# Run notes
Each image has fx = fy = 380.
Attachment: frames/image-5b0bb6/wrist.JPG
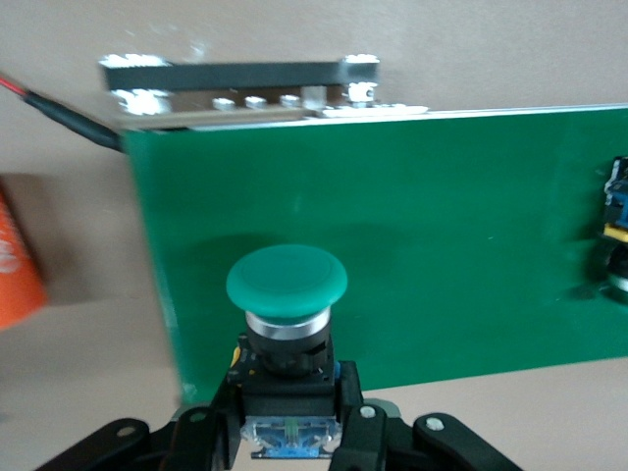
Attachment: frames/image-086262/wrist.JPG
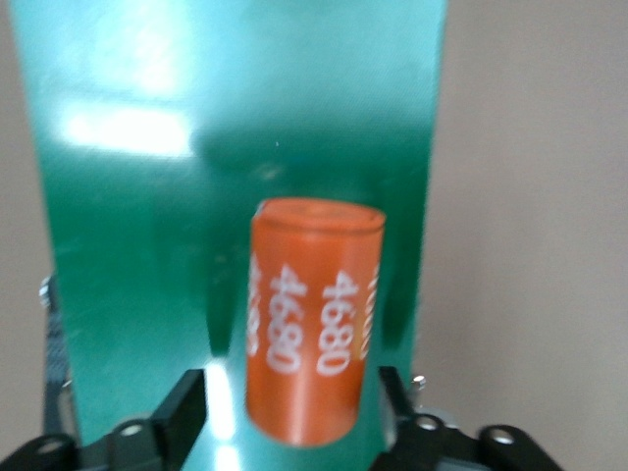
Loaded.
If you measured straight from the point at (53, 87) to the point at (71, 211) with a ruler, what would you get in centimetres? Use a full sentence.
Between the point at (53, 87) and the point at (71, 211), the distance is 4.5 centimetres.
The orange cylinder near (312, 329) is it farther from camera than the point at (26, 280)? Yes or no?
no
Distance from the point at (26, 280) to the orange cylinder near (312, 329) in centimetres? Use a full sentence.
Going straight from the orange cylinder near (312, 329) to the point at (26, 280) covers 20.2 centimetres.
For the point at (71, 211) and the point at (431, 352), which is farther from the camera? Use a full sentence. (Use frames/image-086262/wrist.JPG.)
Between the point at (71, 211) and the point at (431, 352), the one lying at greater depth is the point at (431, 352).
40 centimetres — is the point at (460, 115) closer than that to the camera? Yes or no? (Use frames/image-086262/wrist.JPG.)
yes
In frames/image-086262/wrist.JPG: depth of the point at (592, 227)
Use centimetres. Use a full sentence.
The distance between the lens and the point at (592, 227) is 23.4 centimetres.
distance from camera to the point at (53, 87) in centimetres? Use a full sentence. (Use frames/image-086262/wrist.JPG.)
The distance between the lens and the point at (53, 87) is 13.6 centimetres.
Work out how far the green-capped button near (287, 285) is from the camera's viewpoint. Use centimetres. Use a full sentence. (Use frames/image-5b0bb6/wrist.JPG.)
The depth at the green-capped button near (287, 285) is 12.5 centimetres.
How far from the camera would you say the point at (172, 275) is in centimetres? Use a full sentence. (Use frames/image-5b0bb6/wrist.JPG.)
Measured from the camera, the point at (172, 275) is 18.4 centimetres away.
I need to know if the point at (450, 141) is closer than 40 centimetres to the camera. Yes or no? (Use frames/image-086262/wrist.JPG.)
yes
